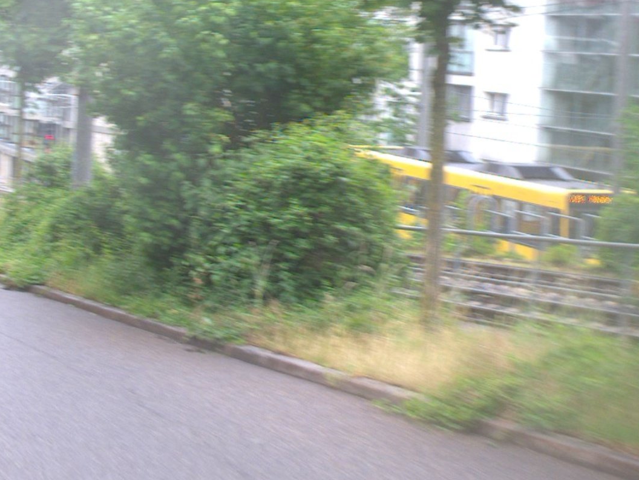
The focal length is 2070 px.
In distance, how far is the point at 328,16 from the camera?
21.2m

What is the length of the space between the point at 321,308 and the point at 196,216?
3830mm

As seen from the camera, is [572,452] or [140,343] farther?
[140,343]

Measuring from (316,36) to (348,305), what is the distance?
4812mm

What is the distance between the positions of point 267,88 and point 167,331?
2912mm

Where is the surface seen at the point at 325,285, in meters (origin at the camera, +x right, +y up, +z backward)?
(0.05, -0.39, -17.95)

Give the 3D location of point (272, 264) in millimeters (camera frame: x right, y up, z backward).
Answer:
(-413, -216, -18182)

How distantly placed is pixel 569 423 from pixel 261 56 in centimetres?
1021

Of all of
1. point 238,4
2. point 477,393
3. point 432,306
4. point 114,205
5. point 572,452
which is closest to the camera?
point 572,452

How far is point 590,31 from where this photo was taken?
250ft

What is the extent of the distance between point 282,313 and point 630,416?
671 cm

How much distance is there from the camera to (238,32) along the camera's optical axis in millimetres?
20535

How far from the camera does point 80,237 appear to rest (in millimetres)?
28092

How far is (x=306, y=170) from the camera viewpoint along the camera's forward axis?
1830 centimetres

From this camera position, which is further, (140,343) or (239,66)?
(239,66)

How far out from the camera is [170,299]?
21725mm

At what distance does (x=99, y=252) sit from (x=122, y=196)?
2.46 ft

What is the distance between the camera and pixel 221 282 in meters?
20.1

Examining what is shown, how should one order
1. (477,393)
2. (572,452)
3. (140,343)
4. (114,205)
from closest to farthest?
(572,452), (477,393), (140,343), (114,205)

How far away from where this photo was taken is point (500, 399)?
1209cm

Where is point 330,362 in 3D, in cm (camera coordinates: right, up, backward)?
(8, -92, -1572)

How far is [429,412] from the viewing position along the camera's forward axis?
12.9 metres
